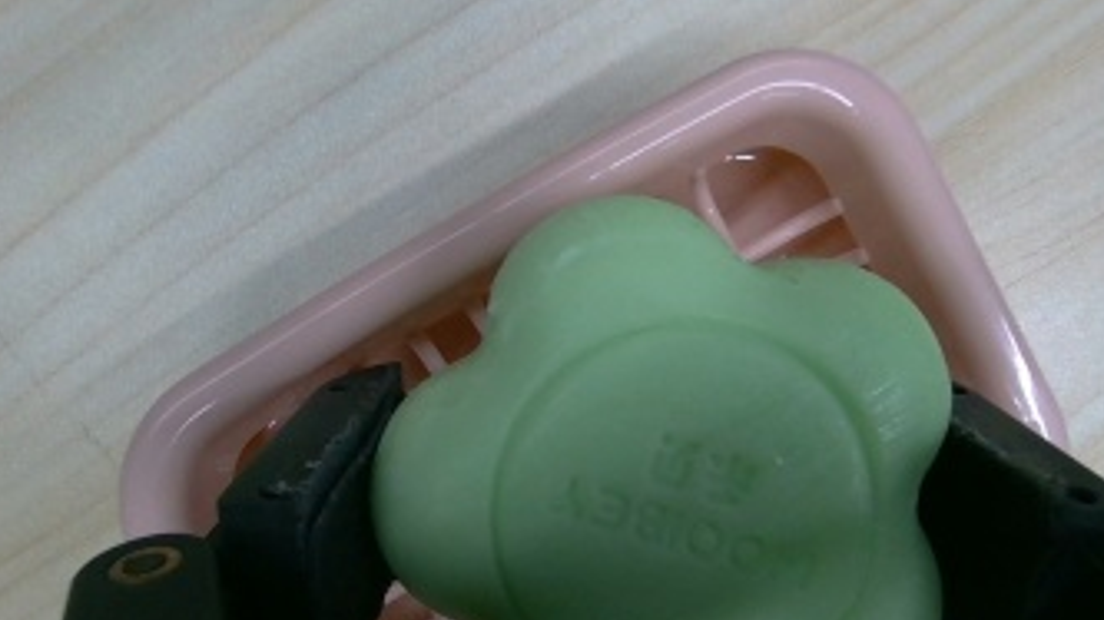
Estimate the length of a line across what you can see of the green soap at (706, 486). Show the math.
True span ≈ 5.5 cm
Edges: (376, 470), (912, 496)
Span in pixels = √((912 − 376)² + (496 − 470)²) = 537 px
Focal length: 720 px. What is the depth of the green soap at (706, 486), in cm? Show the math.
Depth = focal length × true span / span in pixels = 720 × 5.5 / 537 = 7.4 cm
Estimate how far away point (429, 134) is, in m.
0.125
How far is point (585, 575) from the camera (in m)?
0.070
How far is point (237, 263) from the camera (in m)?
0.125
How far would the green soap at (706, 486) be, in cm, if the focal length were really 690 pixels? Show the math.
Depth = focal length × true span / span in pixels = 690 × 5.5 / 537 = 7.1 cm
